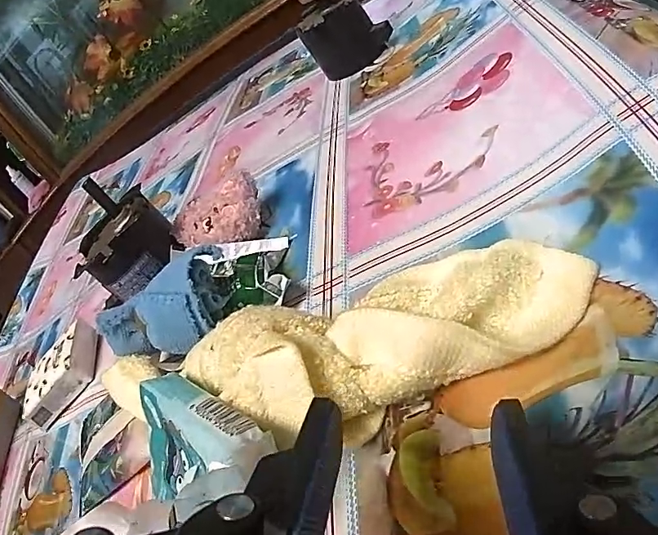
Q1. For this image, determine the depth of the point at (x=515, y=135). Use cm. Leave out the unit.
A1. 20.6

Q2. Identify whichever of the point at (x=498, y=412) and the point at (x=445, y=359) lies farther from the camera.
A2. point at (x=445, y=359)

Q3. Okay, the point at (x=401, y=440) versus the point at (x=239, y=116): which one's closer to the camera?
A3. point at (x=401, y=440)

Q4. From where this photo was taken, how far away is the point at (x=362, y=86)? Use cm. Leave out the unit.
A4. 36.0

Q5. Guess how far the point at (x=489, y=405) is from the lens. Use cm. Leave out the unit.
A5. 13.9

